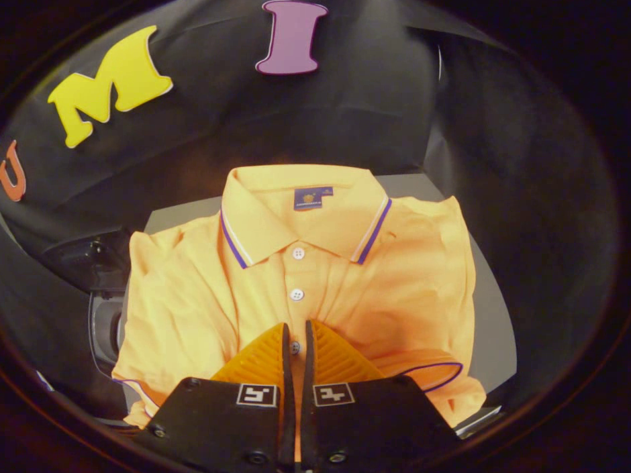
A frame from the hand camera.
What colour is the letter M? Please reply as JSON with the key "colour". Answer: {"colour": "yellow"}
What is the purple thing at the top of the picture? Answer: It is a cut-out letter I.
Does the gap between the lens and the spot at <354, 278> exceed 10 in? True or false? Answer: false
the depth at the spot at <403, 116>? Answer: 17.1 in
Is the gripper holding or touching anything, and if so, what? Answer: Possibly touching the shirt; it's not clearly gripping it.
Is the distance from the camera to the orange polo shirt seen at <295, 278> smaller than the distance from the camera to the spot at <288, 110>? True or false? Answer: true
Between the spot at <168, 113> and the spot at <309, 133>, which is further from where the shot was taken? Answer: the spot at <309, 133>
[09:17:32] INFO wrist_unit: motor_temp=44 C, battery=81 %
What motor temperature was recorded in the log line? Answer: The recorded motor temperature was 44 C.
